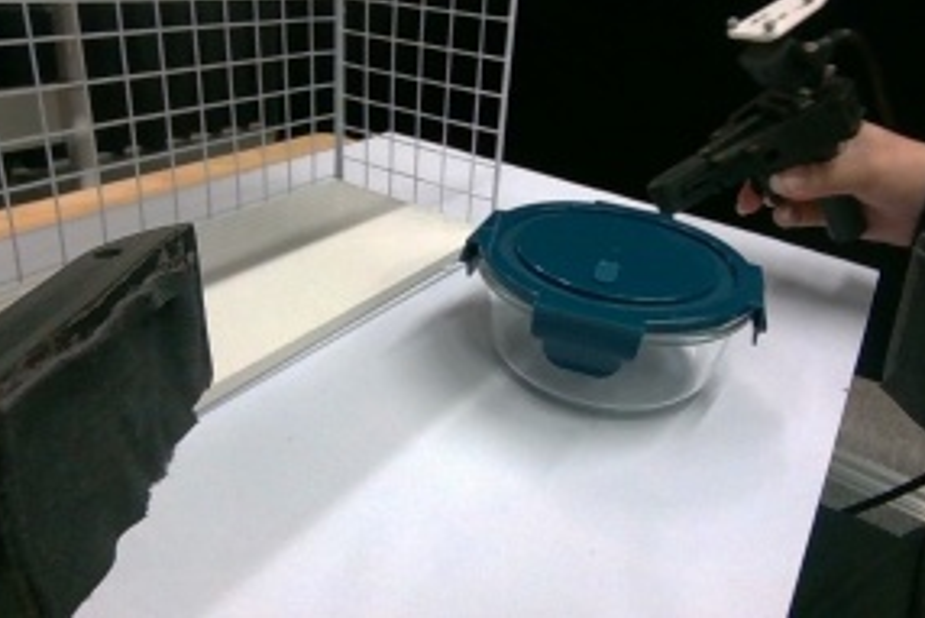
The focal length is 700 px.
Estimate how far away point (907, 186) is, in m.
0.43
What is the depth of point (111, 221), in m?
0.49
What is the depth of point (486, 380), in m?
0.37
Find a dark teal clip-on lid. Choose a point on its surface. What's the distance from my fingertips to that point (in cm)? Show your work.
Where the fingertips would meet: at (541, 276), depth ≈ 11.4 cm
Dark teal clip-on lid: at (616, 273), depth ≈ 35.5 cm
Forward = object depth - fingertip depth = 35.5 - 11.4 = 24.1 cm
Right of the fingertips ≈ 5.8 cm
Down from the fingertips ≈ 1.4 cm
Total distance = √(forward² + right² + down²) = √(24.1² + 5.8² + 1.4²) = 24.8 cm
